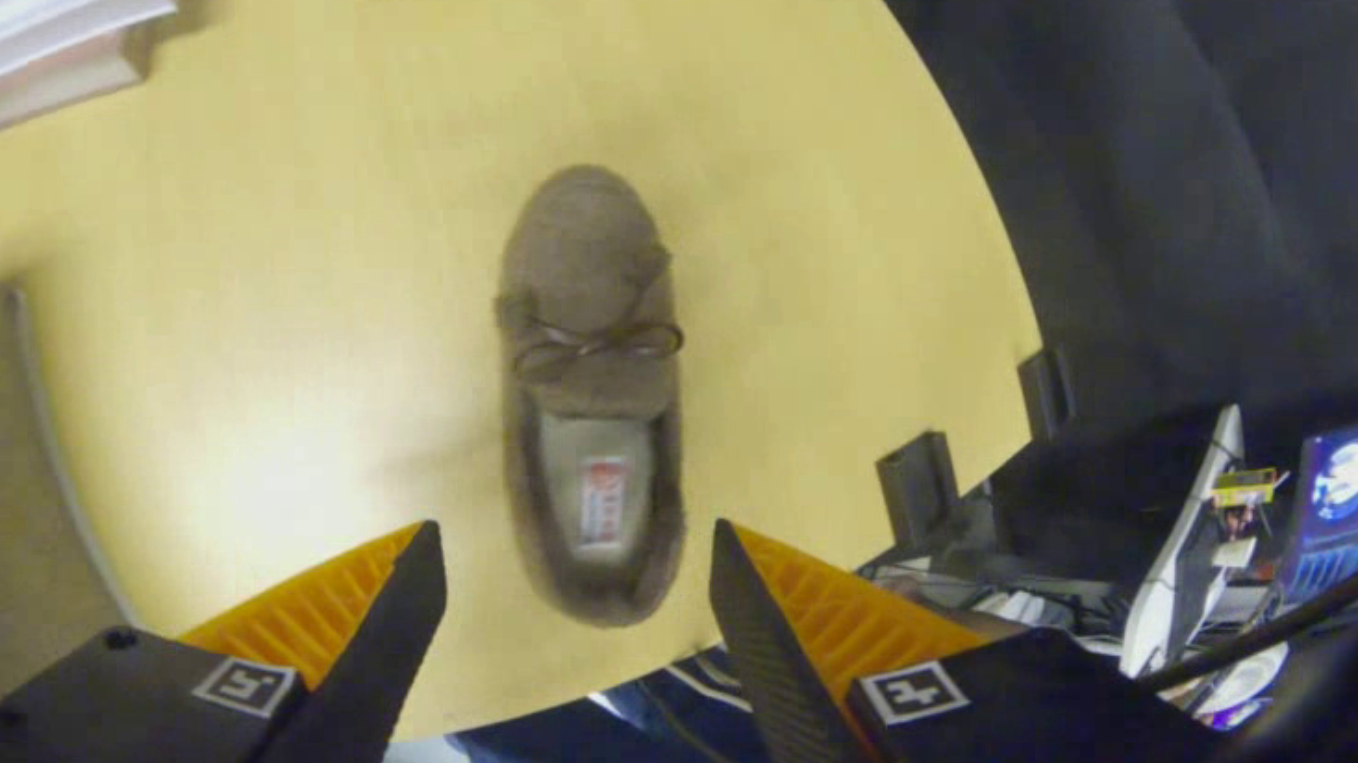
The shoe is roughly 0.071 metres across.
